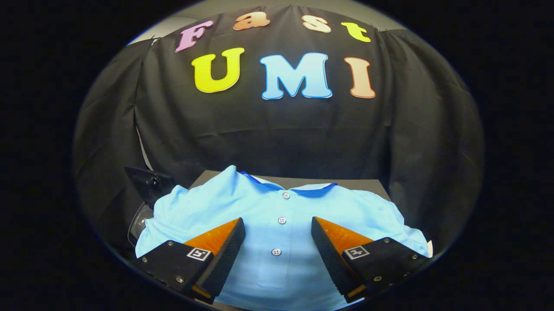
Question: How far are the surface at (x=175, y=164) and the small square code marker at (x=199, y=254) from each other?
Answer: Around 38.0 inches

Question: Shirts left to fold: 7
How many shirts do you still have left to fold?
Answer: I have 7 shirts left to fold.

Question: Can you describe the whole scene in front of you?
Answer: I'm looking through a round fisheye view at a light blue shirt with buttons laid out on a surface, with my two gripper fingers reaching in from the lower left and right. Behind it hangs a black cloth backdrop with colourful letters on it spelling 'Fast UMI'.

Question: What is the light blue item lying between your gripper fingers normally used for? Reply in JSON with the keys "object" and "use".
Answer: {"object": "shirt", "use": "worn as clothing on the upper body"}

